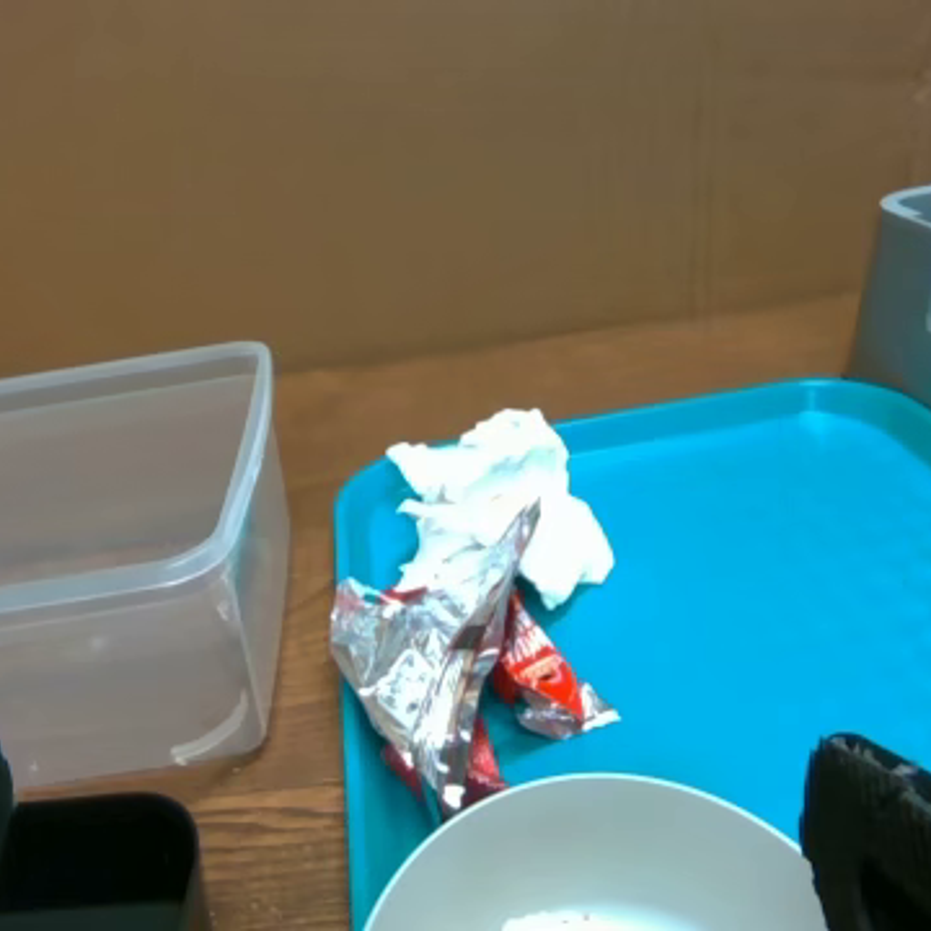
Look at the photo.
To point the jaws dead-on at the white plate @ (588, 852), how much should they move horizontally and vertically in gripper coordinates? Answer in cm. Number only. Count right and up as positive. 4.9, -12.2
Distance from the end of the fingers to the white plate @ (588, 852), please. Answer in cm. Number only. 15.9
